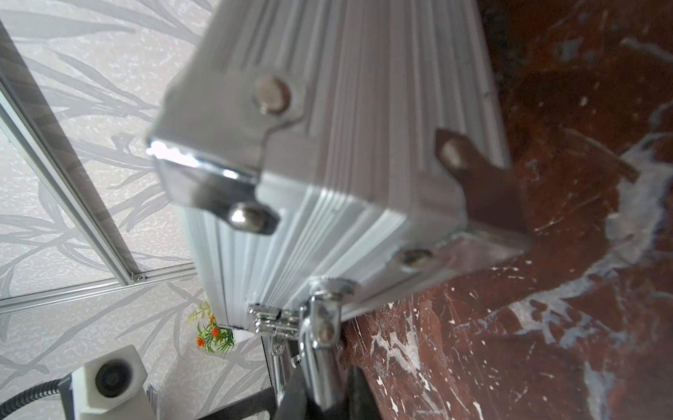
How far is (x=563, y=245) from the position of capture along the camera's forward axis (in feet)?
0.398

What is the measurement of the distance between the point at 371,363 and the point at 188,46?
0.503 meters

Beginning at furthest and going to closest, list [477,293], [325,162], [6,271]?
[6,271]
[477,293]
[325,162]

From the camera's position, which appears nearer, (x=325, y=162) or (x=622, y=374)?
(x=325, y=162)

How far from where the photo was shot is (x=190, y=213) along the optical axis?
60 mm

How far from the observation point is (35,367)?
2.242 feet

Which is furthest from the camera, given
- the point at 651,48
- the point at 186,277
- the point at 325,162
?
the point at 186,277

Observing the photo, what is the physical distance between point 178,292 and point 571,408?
3.233 ft

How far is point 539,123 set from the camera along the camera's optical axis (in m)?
0.125

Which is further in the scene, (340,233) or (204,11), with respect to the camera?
(204,11)

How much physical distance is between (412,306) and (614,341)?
0.119 metres

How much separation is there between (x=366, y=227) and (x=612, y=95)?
0.107 metres

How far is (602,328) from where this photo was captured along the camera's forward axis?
0.113 m

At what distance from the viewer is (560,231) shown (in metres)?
0.122

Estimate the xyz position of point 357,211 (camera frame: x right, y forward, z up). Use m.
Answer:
(0.004, 0.057, 0.000)

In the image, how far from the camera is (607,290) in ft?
0.361

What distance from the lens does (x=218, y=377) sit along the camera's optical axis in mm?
785

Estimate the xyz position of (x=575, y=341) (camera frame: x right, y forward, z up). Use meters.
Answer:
(0.101, 0.121, -0.052)

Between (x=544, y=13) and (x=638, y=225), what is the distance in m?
0.083

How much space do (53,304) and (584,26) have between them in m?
1.165

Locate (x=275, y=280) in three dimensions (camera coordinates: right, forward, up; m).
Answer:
(-0.019, 0.088, -0.021)

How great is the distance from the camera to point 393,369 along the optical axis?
0.252 m

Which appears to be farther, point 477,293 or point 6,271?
point 6,271
